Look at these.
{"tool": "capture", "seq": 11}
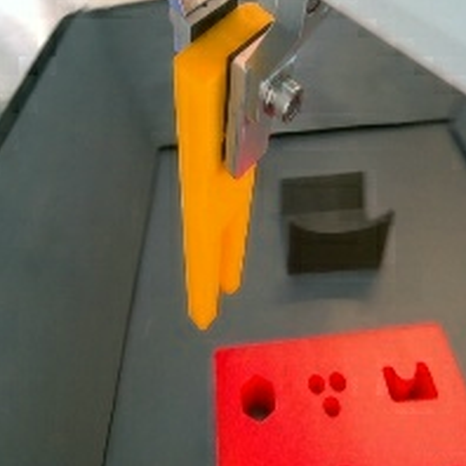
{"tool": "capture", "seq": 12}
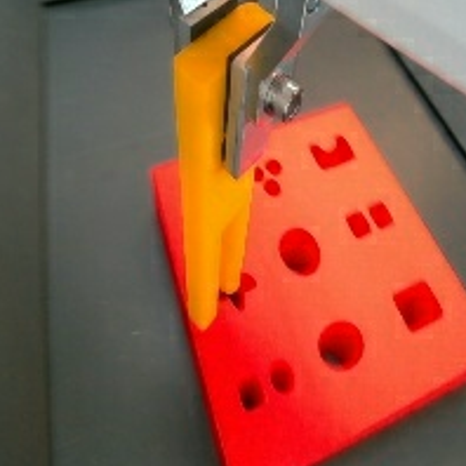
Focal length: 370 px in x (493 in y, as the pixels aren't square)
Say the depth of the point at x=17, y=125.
The point at x=17, y=125 appears at a camera distance of 39.6 cm.
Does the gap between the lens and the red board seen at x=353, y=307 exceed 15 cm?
yep
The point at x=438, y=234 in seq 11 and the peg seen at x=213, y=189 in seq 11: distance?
A straight line from the point at x=438, y=234 in seq 11 to the peg seen at x=213, y=189 in seq 11 would be 46.4 cm long.
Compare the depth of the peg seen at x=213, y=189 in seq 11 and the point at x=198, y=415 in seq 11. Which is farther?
Comparing the point at x=198, y=415 in seq 11 and the peg seen at x=213, y=189 in seq 11, the more distant object is the point at x=198, y=415 in seq 11.
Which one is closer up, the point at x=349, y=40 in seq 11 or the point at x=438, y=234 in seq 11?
For the point at x=349, y=40 in seq 11 versus the point at x=438, y=234 in seq 11, closer to the camera is the point at x=438, y=234 in seq 11.
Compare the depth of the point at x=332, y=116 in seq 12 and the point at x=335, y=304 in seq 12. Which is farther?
Of the point at x=332, y=116 in seq 12 and the point at x=335, y=304 in seq 12, the one farther from the camera is the point at x=332, y=116 in seq 12.
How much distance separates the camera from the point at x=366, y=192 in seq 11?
The camera sees the point at x=366, y=192 in seq 11 at a depth of 57.1 cm.
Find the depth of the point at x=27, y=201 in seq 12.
The photo places the point at x=27, y=201 in seq 12 at a depth of 36.7 cm.
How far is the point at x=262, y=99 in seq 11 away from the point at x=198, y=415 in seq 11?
The distance separating the point at x=262, y=99 in seq 11 and the point at x=198, y=415 in seq 11 is roughly 35.1 cm.
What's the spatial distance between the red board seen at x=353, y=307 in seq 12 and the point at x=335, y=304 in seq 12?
The point at x=335, y=304 in seq 12 lies at a distance from the red board seen at x=353, y=307 in seq 12 of about 1.5 cm.
